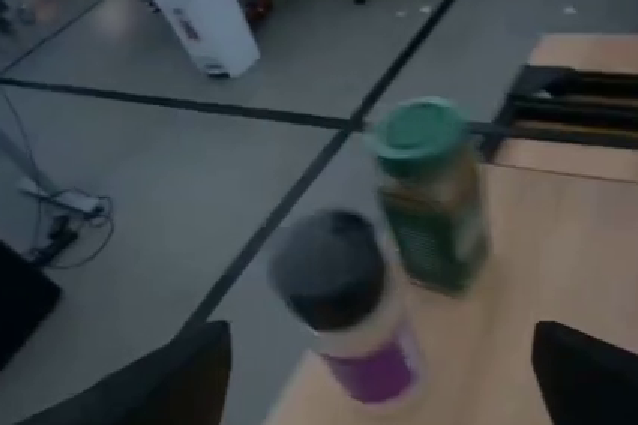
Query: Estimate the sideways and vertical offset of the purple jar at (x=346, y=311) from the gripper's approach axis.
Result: 9 mm left, then 23 mm down
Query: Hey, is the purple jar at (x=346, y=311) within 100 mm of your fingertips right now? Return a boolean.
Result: true
